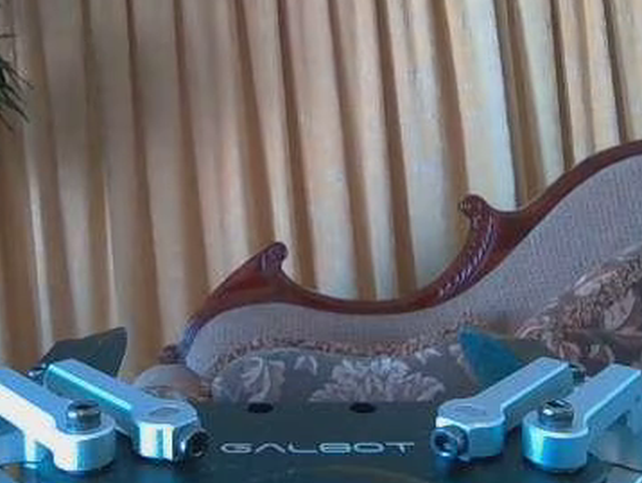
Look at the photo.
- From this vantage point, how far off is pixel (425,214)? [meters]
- About 2.523 meters.
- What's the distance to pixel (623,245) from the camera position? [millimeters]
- It's 1889 millimeters away.
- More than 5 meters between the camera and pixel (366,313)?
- No
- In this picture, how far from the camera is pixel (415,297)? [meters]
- Looks like 2.014 meters.
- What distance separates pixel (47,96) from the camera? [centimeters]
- Pixel (47,96) sits about 242.5 centimeters away.
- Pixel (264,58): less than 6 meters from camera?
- Yes
